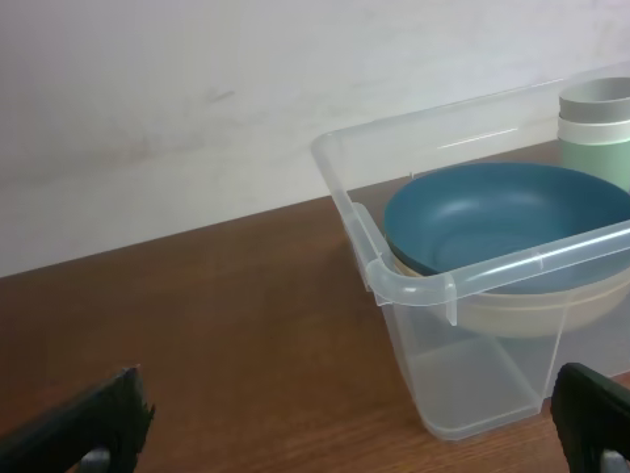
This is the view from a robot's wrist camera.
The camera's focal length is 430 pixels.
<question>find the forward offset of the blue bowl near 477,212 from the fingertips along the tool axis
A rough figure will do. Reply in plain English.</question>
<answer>The blue bowl near 477,212 lies ahead of the gripper tips, along the gripper axis, by 0.32 meters.</answer>
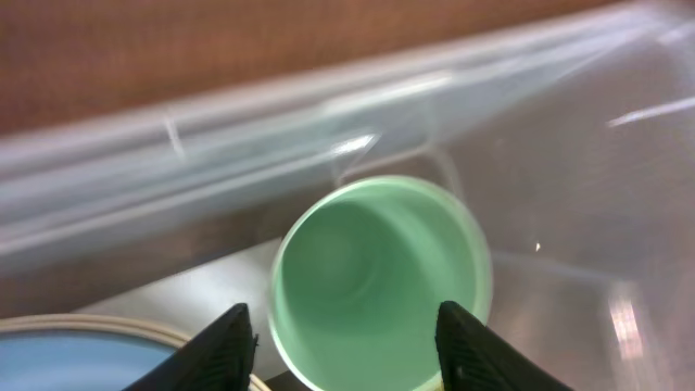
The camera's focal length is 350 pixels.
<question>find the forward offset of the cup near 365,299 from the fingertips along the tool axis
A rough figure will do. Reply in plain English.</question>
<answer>The cup near 365,299 lies ahead of the gripper tips, along the gripper axis, by 0.09 meters.</answer>
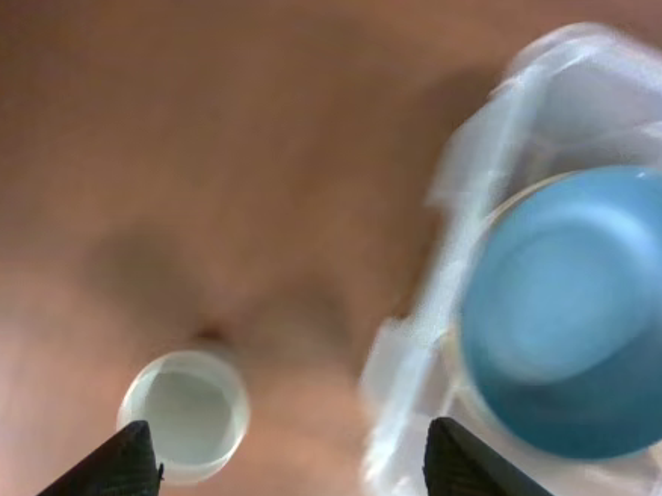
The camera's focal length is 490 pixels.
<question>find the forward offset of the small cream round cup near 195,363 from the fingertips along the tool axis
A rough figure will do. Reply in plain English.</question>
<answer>The small cream round cup near 195,363 lies ahead of the gripper tips, along the gripper axis, by 0.22 meters.</answer>
